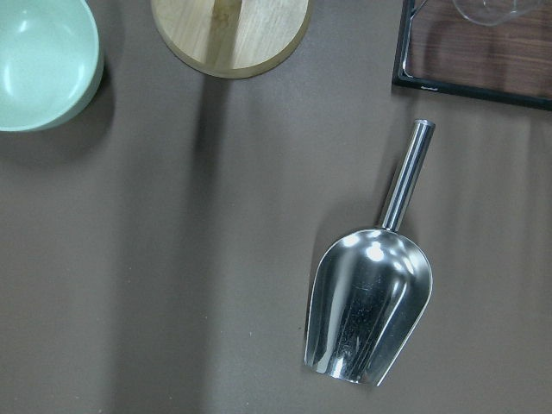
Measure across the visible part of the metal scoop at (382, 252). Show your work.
True size ≈ 8.0 cm
Edge pixels: (350, 233), (432, 281)
Size in the image = sqrt((432 - 350)^2 + (281 - 233)^2) = 95 px
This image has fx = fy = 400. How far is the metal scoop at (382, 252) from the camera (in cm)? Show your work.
Distance from the camera = focal length * true size / size in the image = 400 * 8.0 / 95 = 33.7 cm
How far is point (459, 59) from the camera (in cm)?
37.5
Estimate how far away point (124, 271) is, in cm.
36.6
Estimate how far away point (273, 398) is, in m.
0.367
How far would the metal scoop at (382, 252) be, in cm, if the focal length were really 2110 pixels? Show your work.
Distance from the camera = focal length * true size / size in the image = 2110 * 8.0 / 95 = 177.7 cm
